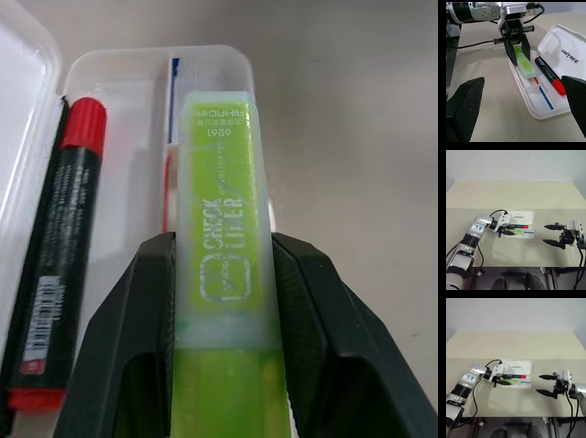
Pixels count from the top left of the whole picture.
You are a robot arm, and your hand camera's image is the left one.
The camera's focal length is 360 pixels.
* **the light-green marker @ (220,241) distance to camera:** 3 in.
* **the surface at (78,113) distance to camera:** 6 in.
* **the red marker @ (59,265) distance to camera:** 5 in.
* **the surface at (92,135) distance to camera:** 6 in.
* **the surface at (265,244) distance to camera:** 4 in.
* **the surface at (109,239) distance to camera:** 5 in.
